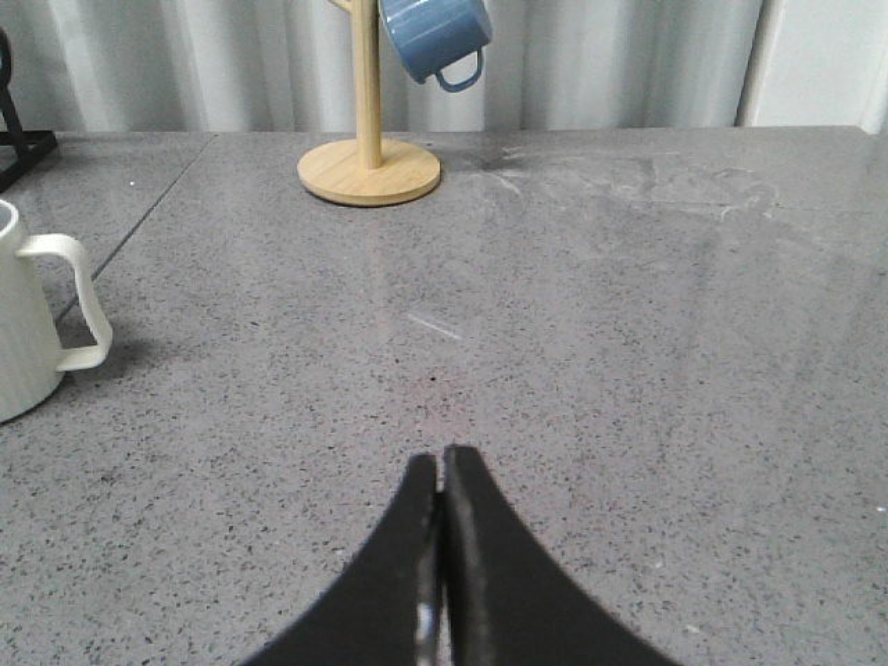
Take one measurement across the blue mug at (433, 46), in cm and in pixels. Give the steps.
Actual size ≈ 7.1 cm
Edge pixels: (394, 46), (483, 46)
Size in pixels = 483 − 394 = 89 px
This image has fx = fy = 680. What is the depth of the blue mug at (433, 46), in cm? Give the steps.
Distance = focal length × actual size / size in pixels = 680 × 7.1 / 89 = 54.2 cm
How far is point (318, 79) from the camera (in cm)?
71.7
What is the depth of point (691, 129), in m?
0.722
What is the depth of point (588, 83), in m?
0.736
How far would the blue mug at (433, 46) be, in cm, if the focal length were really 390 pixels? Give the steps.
Distance = focal length × actual size / size in pixels = 390 × 7.1 / 89 = 31.1 cm
